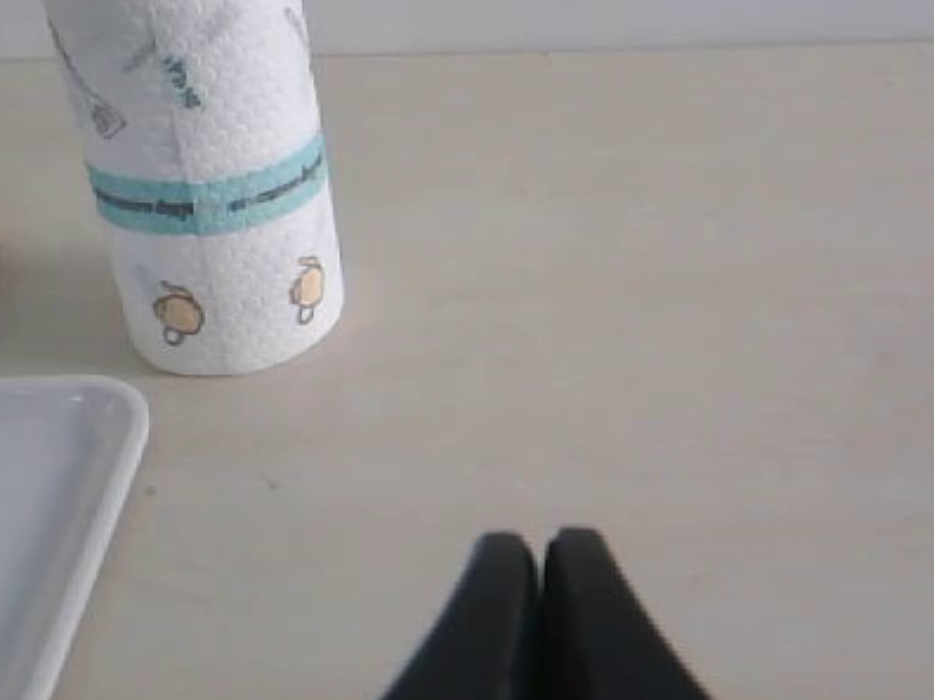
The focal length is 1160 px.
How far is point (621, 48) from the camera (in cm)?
65.7
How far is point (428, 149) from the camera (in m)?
0.569
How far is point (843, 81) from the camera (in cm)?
61.9
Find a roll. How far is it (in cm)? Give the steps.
Position in the image: (175, 71)
Edges: (69, 88), (309, 52)
Apparent size = sqrt((309 - 69)^2 + (88 - 52)^2) = 243 px
Real size: about 7.6 cm
Depth = focal length * real size / apparent size = 1160 * 7.6 / 243 = 36.3 cm
